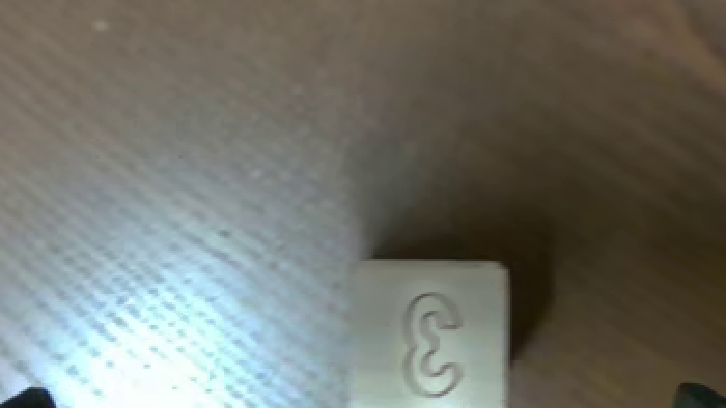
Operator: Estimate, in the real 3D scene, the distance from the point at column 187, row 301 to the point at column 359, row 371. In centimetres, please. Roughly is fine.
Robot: 6
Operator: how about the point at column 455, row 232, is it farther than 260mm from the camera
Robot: No
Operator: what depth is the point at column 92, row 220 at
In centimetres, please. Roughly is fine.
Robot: 17
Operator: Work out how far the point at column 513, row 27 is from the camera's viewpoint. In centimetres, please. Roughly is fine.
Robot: 16
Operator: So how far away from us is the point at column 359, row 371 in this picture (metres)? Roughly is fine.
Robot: 0.13
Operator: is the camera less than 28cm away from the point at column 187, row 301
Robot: Yes
